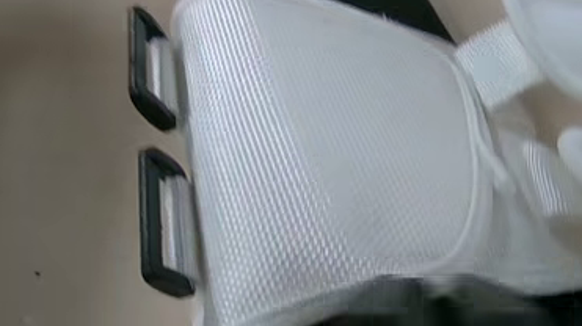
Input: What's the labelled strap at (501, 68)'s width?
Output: Around 0.6 inches.
